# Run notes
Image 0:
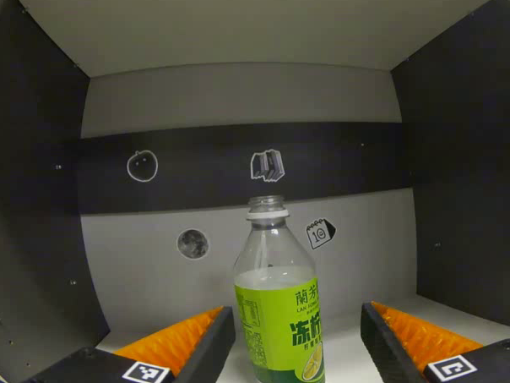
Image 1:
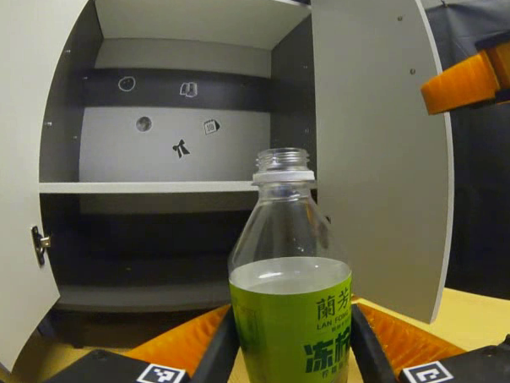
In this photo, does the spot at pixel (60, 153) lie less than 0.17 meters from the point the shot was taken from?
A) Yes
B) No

B)

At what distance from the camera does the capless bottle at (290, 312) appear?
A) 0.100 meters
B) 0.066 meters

A)

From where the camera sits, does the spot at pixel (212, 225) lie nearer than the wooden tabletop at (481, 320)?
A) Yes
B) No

B)

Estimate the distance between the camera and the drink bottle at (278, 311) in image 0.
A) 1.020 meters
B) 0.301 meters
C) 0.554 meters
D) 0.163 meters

D)

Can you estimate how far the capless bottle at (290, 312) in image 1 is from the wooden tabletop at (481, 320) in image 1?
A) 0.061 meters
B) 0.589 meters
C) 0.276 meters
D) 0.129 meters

B)

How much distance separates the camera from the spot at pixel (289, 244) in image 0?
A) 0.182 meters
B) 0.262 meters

A)

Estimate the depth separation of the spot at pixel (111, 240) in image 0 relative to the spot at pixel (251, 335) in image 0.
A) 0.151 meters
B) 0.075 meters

A)

